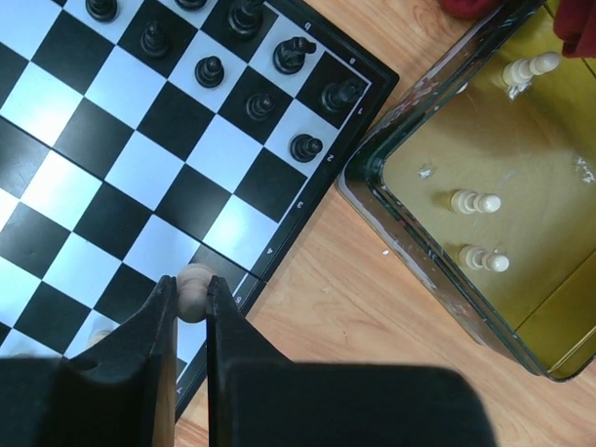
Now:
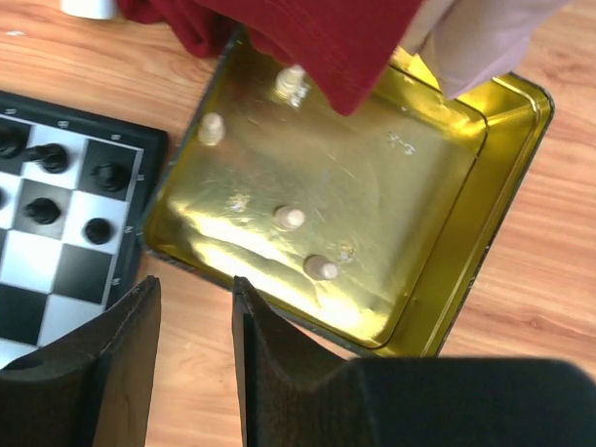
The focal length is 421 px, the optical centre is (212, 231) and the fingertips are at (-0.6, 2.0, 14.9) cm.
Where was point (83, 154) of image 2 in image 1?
[314, 65]
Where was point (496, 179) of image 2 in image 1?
out of view
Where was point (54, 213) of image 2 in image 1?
[269, 113]
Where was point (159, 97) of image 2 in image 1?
[391, 37]
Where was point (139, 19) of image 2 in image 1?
out of view
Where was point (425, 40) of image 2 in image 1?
out of view
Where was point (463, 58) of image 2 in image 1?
out of view
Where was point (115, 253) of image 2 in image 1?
[309, 176]
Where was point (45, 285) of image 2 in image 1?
[230, 184]
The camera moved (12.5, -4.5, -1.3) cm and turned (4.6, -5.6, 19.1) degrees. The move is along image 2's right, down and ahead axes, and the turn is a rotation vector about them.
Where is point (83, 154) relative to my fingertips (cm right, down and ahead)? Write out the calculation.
Match in image 1: (314, 65)
Lens distortion: small
With the camera's turn undone = (314, 65) rotated by (-4.6, 5.6, -19.1) degrees = (299, 69)
Disparity in x = 299 − 83 = 216 px
Pixels from centre = 299 − 212 = 87 px
Depth = (focal length × move right − pixels from centre × move ahead) ÷ disparity = (421 × 12.5 − 87 × (-1.3)) ÷ 216 = (5262.5 − (-113.1)) ÷ 216 = 5375.6 ÷ 216 = 24.9 cm
Right of the camera = (x − centre x) × depth ÷ focal length = (83 − 212) × 24.9 ÷ 421 = -7.6 cm
Down from the camera = (y − centre y) × depth ÷ focal length = (154 − 231) × 24.9 ÷ 421 = -4.6 cm
Offset = (right, down, depth) − fingertips = (-7.6, -4.6, 24.9) − (-0.6, 2.0, 14.9) = (-7.0, -6.6, 10.0) cm
If I closed now, would that point be between the fingertips? no
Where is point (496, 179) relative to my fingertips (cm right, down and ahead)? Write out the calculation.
Match in image 1: out of view, so can't triangulate
Depth by eye ≈ 23.5 cm
Right of the camera ≈ 16.0 cm
Down from the camera ≈ -3.0 cm
Offset = (right, down, depth) − fingertips = (16.0, -3.0, 23.5) − (-0.6, 2.0, 14.9) = (16.6, -5.0, 8.6) cm
If I closed now, would that point be between the fingertips? no
